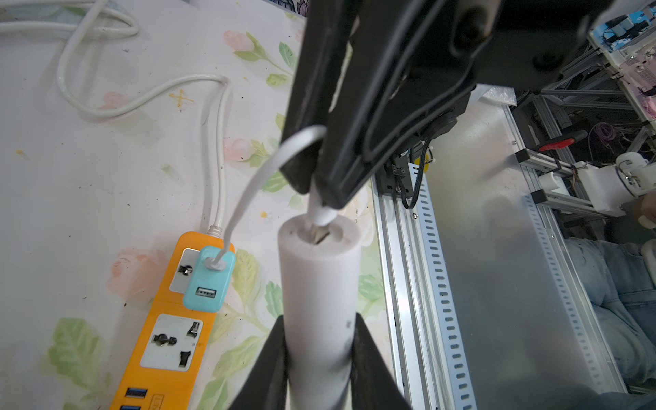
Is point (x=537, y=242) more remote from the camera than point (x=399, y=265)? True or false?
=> true
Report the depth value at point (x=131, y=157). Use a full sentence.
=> The distance between the camera and point (x=131, y=157) comes out to 9.7 inches.
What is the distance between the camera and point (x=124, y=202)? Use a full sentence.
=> The camera sees point (x=124, y=202) at a depth of 9.0 inches.
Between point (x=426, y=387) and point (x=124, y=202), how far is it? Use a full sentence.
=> Measured in 3D, the distance from point (x=124, y=202) to point (x=426, y=387) is 16.0 inches.
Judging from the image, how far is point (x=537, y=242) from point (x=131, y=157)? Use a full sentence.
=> The straight-line distance between point (x=537, y=242) and point (x=131, y=157) is 30.2 inches.
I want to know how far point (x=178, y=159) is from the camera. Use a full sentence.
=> The depth of point (x=178, y=159) is 10.4 inches.
